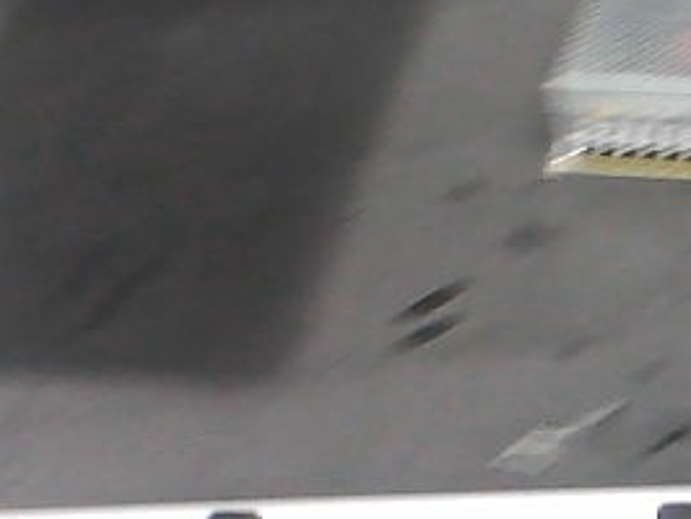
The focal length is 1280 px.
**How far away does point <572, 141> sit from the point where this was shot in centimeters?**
57.0 cm

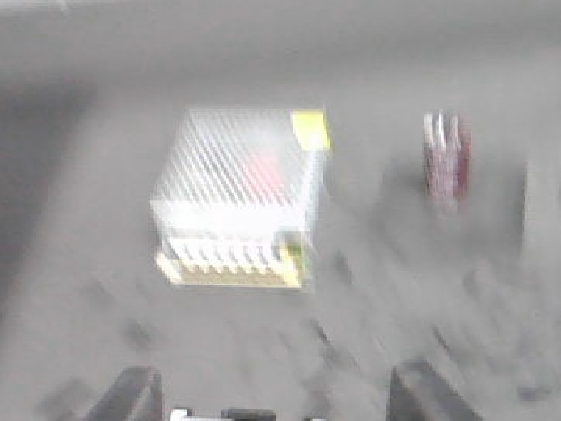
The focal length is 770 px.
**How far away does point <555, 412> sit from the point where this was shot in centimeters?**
38.7 cm

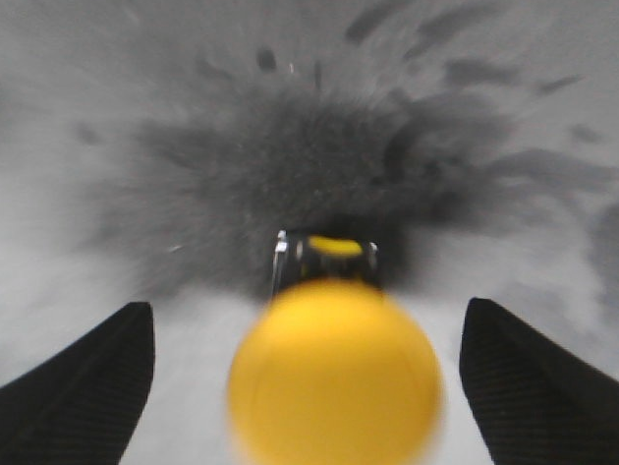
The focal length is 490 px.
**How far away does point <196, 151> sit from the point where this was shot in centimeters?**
15.4 cm

